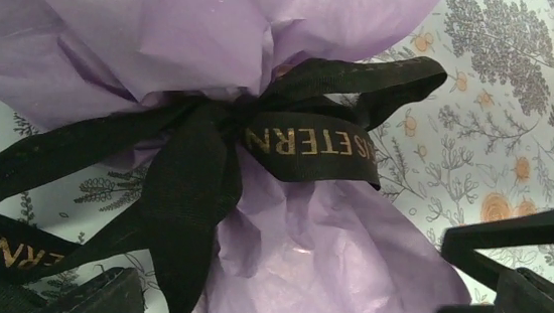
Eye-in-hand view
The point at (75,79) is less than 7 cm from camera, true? Nope.
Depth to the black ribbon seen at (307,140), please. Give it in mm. It's 156 mm away.
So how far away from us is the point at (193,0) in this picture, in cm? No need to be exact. Close to 14 cm.
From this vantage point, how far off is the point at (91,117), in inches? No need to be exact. Depth: 6 in.
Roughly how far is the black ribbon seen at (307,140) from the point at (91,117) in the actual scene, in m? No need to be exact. My estimate is 0.07 m.
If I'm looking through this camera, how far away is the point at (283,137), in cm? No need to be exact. The point at (283,137) sits about 15 cm away.
